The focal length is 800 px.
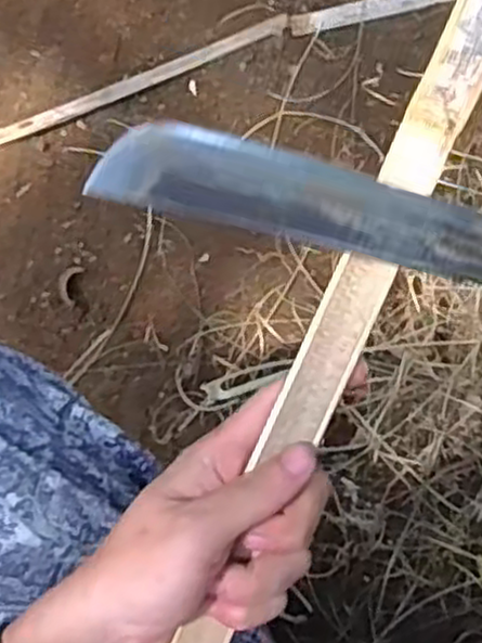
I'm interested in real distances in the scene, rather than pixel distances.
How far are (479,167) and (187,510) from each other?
69.3 centimetres

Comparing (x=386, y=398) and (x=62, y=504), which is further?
(x=386, y=398)

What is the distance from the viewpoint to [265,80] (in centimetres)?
103.3

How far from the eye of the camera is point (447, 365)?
836 millimetres

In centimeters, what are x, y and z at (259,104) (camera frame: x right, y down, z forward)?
(2.6, -27.9, 102.1)

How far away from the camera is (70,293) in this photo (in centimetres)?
99.7

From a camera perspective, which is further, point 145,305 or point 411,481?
point 145,305

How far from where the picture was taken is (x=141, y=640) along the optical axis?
1.186 feet

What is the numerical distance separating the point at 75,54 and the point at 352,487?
2.295 ft

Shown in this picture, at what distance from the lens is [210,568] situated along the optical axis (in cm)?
34.9

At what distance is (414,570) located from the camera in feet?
2.560

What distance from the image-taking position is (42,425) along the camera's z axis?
1.733ft

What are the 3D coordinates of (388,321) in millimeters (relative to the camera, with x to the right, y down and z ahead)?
(170, 0, 897)

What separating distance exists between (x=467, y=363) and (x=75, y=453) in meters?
0.453

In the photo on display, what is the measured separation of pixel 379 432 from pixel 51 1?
768 mm

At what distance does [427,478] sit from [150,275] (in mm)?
407

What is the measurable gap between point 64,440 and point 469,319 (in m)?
0.482

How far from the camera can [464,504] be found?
31.92 inches

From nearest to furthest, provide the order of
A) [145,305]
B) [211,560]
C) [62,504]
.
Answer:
[211,560] < [62,504] < [145,305]

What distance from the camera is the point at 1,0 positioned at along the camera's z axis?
117.2 centimetres

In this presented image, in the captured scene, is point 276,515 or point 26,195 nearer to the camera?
point 276,515

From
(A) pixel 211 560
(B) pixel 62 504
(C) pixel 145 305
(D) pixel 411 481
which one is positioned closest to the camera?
(A) pixel 211 560

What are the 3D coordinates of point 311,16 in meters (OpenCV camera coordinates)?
(0.093, -0.399, 1.025)
